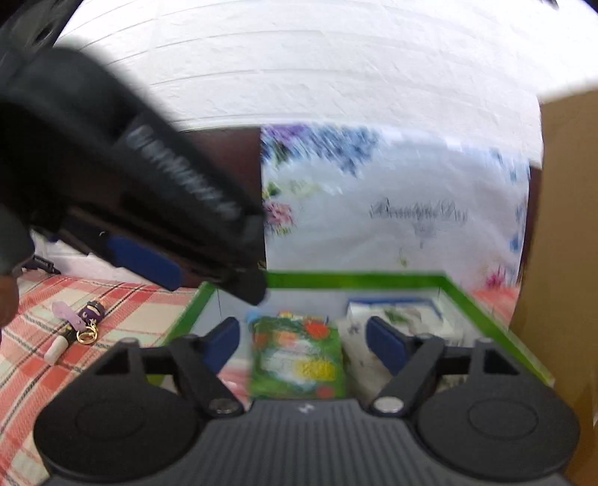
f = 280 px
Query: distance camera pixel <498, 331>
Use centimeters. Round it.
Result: approx. 19 centimeters
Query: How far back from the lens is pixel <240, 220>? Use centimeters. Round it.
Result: approx. 7 centimeters
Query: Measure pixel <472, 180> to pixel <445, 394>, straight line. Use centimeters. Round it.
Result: approx. 42 centimeters
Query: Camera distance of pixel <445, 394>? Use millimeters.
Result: approx. 56 millimeters
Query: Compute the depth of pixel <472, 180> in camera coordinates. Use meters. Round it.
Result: approx. 0.37 meters
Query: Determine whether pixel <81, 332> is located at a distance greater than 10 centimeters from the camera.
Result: yes
